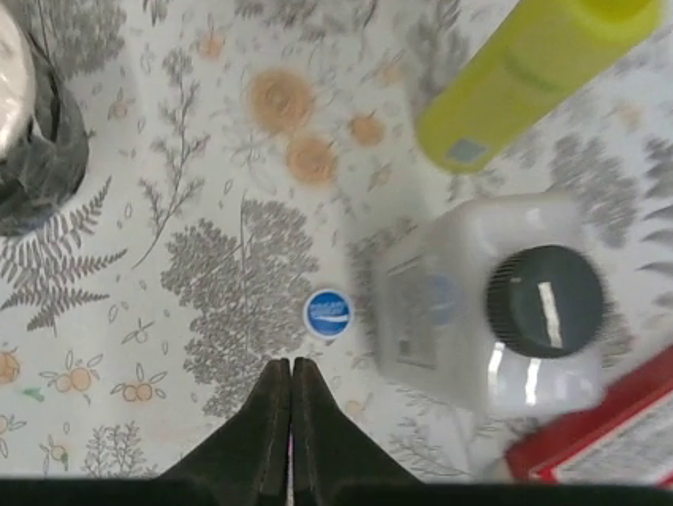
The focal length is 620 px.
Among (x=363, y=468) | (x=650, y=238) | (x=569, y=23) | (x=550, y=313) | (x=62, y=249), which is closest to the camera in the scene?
(x=363, y=468)

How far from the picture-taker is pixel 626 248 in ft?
1.29

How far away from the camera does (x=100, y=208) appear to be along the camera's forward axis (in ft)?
1.16

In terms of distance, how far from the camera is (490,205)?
8.39 inches

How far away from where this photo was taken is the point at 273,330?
0.36 meters

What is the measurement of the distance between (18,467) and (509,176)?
332mm

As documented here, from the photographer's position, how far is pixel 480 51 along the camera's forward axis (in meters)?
0.29

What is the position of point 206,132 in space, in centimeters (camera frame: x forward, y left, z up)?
(36.7, 7.7, 7.0)

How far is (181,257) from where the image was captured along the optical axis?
1.167ft

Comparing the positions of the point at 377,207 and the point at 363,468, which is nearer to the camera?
the point at 363,468

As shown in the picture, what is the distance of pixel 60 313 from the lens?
1.125 ft

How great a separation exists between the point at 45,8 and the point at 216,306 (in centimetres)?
20.2

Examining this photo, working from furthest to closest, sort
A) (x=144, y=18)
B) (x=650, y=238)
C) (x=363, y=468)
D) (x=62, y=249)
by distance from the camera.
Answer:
(x=650, y=238) > (x=144, y=18) > (x=62, y=249) > (x=363, y=468)

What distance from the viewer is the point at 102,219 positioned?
35.3cm

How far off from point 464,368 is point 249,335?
0.552 feet

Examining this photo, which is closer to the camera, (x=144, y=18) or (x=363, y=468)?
(x=363, y=468)

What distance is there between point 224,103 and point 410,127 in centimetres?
11.2

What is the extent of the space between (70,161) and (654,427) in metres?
0.34

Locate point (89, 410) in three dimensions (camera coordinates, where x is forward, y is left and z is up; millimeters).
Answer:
(338, 140, -88)

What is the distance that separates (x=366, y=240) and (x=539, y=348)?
0.615ft

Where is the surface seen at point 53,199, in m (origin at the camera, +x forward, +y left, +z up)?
(0.325, 0.151, 0.029)

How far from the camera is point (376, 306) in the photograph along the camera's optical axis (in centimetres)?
35.4

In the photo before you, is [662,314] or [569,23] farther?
[662,314]
